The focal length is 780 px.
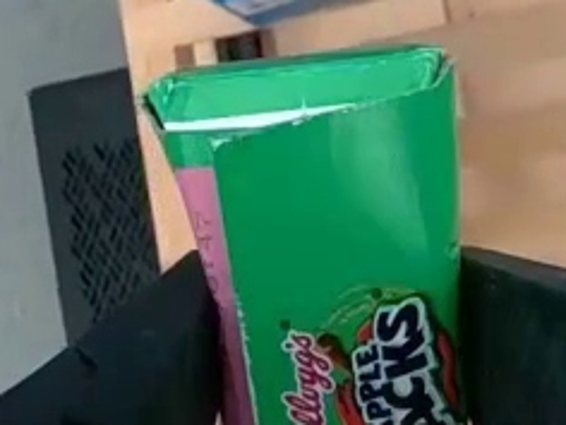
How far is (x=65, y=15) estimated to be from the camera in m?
1.37

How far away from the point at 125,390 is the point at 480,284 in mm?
45

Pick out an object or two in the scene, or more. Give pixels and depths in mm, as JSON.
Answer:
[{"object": "green box", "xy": [324, 265], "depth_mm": 87}]

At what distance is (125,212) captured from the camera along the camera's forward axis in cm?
73.3

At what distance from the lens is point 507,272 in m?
0.09

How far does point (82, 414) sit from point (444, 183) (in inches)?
1.84

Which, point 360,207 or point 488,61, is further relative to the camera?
point 488,61

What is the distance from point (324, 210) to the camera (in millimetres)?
86

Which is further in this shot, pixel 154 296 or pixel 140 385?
pixel 154 296

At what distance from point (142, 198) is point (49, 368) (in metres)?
0.67

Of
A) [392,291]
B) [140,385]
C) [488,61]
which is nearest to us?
[140,385]

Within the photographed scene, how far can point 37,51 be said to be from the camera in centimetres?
138.7

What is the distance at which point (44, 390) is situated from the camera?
67 mm

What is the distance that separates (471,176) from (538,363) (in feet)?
0.48

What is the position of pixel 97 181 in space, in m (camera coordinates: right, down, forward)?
(-0.179, -0.030, 0.740)

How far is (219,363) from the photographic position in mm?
92

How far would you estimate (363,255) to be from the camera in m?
0.09

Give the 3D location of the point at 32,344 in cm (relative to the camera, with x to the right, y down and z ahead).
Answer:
(-45.7, 23.8, 141.7)
